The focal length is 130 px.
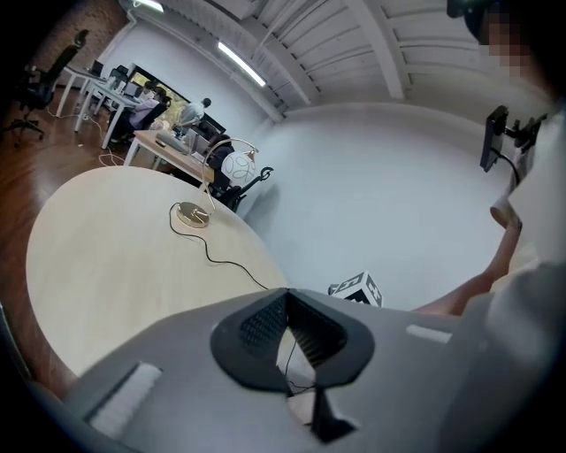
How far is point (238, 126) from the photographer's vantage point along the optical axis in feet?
9.780

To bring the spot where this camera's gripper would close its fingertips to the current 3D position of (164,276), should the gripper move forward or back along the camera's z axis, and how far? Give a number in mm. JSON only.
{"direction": "forward", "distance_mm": 141}

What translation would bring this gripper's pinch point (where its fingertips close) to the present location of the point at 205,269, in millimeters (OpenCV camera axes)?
(-259, 88, 265)

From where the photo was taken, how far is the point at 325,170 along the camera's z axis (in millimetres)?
1280

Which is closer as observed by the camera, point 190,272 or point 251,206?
point 190,272

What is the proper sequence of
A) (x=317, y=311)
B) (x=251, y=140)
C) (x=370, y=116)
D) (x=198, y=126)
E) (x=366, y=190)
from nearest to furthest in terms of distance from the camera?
1. (x=317, y=311)
2. (x=366, y=190)
3. (x=370, y=116)
4. (x=198, y=126)
5. (x=251, y=140)

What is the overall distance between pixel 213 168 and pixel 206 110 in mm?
2744

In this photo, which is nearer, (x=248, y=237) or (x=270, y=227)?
(x=248, y=237)

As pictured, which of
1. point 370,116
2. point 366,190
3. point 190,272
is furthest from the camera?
point 370,116

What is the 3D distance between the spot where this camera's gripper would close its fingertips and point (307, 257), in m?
0.946

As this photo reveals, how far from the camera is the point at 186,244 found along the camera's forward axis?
385mm

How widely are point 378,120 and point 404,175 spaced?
34.43 inches

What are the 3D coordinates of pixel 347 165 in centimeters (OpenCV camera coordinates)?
(58.4, -55.7, 113.0)

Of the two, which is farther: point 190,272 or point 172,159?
point 172,159

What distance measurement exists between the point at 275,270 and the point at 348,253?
1.660 feet

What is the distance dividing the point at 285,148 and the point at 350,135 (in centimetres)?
110.7

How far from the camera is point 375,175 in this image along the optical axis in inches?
36.17

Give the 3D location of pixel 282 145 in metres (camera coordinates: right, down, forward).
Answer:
(-0.042, -1.397, 2.142)

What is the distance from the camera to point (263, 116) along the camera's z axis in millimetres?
3069

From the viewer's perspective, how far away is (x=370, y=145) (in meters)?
1.045

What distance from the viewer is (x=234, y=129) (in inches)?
118.31

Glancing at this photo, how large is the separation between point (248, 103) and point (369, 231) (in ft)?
13.299

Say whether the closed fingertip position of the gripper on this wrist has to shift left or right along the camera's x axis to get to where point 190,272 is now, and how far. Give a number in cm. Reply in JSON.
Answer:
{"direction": "left", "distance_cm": 27.8}

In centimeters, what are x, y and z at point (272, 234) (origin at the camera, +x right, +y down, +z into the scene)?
(-12.5, 9.4, 136.6)

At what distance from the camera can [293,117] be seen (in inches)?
99.63

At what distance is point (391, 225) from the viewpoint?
729mm

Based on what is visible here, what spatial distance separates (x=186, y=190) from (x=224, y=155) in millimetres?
899
